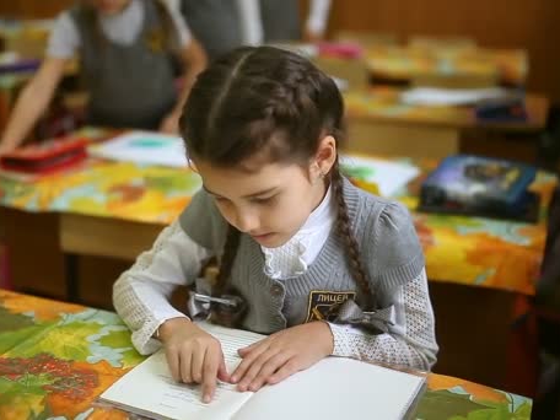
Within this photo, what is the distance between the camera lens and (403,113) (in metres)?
2.37

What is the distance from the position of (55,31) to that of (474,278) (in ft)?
4.62

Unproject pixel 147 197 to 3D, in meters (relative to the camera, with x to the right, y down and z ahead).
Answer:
(-0.27, -0.03, 1.51)

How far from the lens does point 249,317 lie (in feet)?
3.52

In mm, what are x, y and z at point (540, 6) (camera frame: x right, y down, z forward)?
(1766, -1375, 4970)

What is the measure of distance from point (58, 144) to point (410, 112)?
1164 mm

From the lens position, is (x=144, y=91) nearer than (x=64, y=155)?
No

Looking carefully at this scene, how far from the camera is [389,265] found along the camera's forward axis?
39.2 inches

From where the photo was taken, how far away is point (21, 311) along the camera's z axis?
1.07 m

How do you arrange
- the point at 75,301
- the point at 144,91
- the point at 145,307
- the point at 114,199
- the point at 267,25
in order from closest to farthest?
the point at 145,307, the point at 114,199, the point at 75,301, the point at 144,91, the point at 267,25

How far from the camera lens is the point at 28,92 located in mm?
2010

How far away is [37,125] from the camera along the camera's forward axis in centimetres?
230

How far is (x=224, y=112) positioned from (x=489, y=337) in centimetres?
95

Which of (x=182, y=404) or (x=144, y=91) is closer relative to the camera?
(x=182, y=404)

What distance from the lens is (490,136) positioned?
2.45 m

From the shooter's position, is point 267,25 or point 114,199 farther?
point 267,25

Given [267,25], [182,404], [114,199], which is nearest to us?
[182,404]

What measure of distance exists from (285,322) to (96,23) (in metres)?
1.41

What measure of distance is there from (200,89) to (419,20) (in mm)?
4690

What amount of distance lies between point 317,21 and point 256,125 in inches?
133

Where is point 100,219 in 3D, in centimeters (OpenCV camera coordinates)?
(-37, 2, 150)

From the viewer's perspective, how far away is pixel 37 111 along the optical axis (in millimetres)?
1999

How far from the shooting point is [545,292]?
2.16 m
